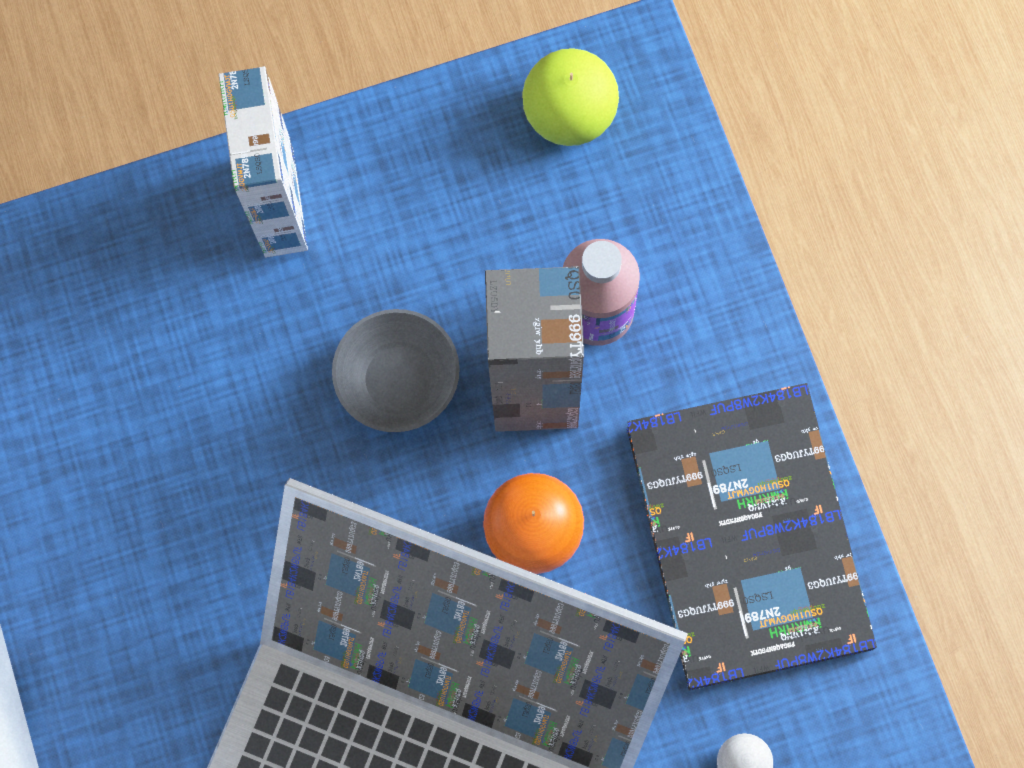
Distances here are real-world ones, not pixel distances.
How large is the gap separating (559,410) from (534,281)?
166 mm

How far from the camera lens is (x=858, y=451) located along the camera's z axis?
85.39 inches

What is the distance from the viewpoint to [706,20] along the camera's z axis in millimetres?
2309

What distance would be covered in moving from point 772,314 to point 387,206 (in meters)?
0.335

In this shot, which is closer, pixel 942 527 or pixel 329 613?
pixel 329 613

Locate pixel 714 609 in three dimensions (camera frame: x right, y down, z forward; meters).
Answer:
(0.159, 0.177, 1.479)

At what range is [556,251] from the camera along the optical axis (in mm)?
1578

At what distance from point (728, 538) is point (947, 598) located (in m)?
0.718

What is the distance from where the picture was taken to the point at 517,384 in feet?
4.577

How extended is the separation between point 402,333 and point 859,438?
31.48 inches

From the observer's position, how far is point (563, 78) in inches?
60.55

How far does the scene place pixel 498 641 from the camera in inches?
54.74

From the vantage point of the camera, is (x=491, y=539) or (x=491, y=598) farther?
(x=491, y=539)

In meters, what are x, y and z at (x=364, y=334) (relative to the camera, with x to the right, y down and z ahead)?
(-0.121, -0.040, 1.542)

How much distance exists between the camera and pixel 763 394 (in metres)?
1.522

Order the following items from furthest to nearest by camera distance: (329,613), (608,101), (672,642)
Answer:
(608,101) > (329,613) > (672,642)

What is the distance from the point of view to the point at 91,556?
151.9 centimetres
